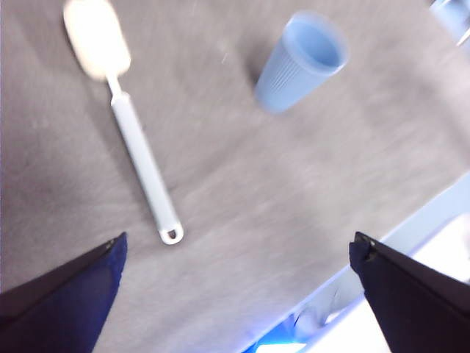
Which way should the camera pan to push the blue ribbed cup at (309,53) further from the centre of the view, left or right?
left
Is the left half of the image free of the blue ribbed cup?
yes
